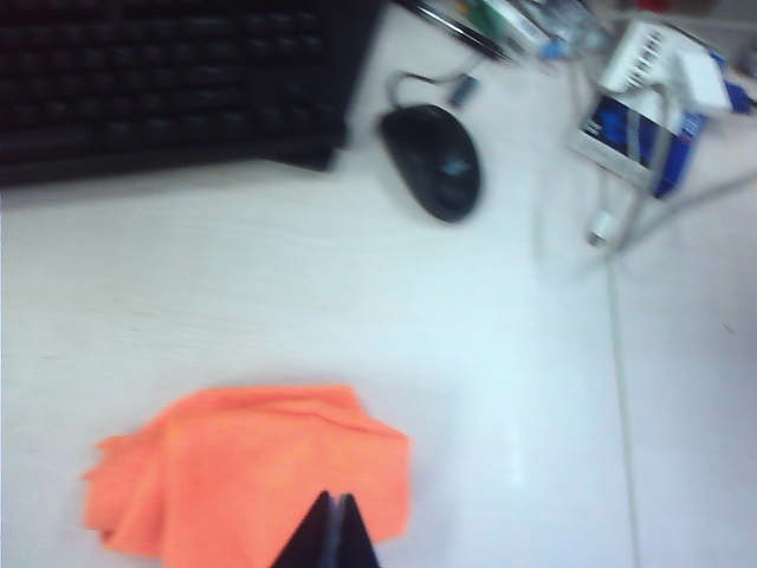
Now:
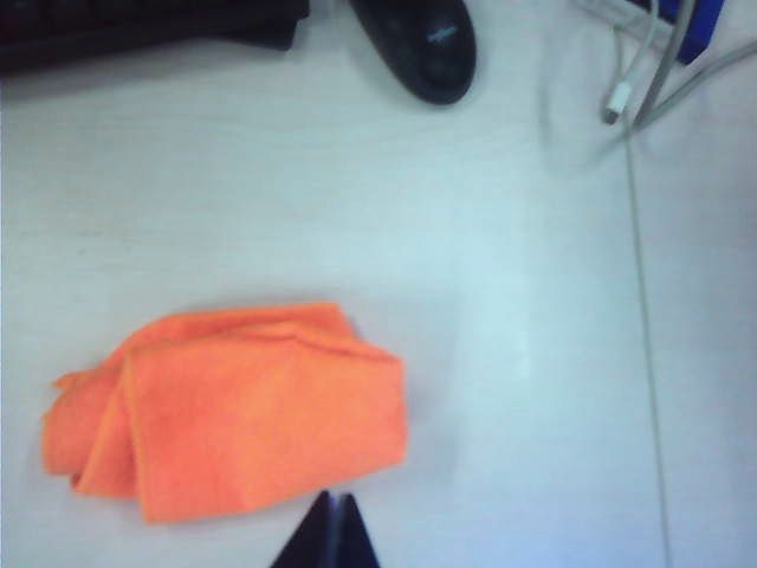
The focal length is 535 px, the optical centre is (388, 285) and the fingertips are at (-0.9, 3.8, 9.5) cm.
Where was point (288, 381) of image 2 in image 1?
[308, 452]
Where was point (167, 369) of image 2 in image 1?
[201, 437]
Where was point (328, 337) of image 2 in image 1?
[345, 415]
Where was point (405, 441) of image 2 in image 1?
[408, 512]
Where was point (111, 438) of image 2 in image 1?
[147, 497]
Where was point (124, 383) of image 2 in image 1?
[163, 447]
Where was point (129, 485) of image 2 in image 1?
[157, 543]
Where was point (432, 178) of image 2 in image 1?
[440, 282]
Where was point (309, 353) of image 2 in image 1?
[328, 428]
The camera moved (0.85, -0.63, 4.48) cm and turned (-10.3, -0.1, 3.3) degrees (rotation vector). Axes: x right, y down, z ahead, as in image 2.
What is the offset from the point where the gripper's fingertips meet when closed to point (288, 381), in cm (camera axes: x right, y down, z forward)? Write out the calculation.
Same point in image 1: (308, 452)
Lens distortion: small
With the camera's turn undone = (308, 452) rotated by (10.3, 0.1, -3.3) degrees = (319, 355)
Shift in x = 319 - 288 = 31 px
Pixels from centre = 319 - 388 = -69 px
Depth = (focal length * move right - pixels from centre * move ahead) / shift = (535 * 0.85 - (-69) * 4.48) / 31 = (454.75 - (-309.12)) / 31 = 763.87 / 31 = 24.6 cm
Right of the camera = (x - centre x) * depth / focal length = (288 - 388) * 24.6 / 535 = -4.6 cm
Down from the camera = (y - centre y) * depth / focal length = (381 - 285) * 24.6 / 535 = 4.4 cm
From the fingertips = (right, down, depth) - fingertips = (-4.6, 4.4, 24.6) - (-0.9, 3.8, 9.5) = (-3.7, 0.6, 15.1) cm
Between the fingers? no
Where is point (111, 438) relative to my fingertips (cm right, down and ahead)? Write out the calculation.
Same point in image 1: (147, 497)
Lens distortion: small
With the camera's turn undone = (147, 497) rotated by (10.3, 0.1, -3.3) degrees = (170, 404)
Shift in x = 170 - 111 = 59 px
Pixels from centre = 170 - 388 = -218 px
Depth = (focal length * move right - pixels from centre * move ahead) / shift = (535 * 0.85 - (-218) * 4.48) / 59 = (454.75 - (-976.64)) / 59 = 1431.39 / 59 = 24.3 cm
Right of the camera = (x - centre x) * depth / focal length = (111 - 388) * 24.3 / 535 = -12.6 cm
Down from the camera = (y - centre y) * depth / focal length = (438 - 285) * 24.3 / 535 = 6.9 cm
From the fingertips = (right, down, depth) - fingertips = (-12.6, 6.9, 24.3) - (-0.9, 3.8, 9.5) = (-11.7, 3.1, 14.8) cm
Between the fingers? no
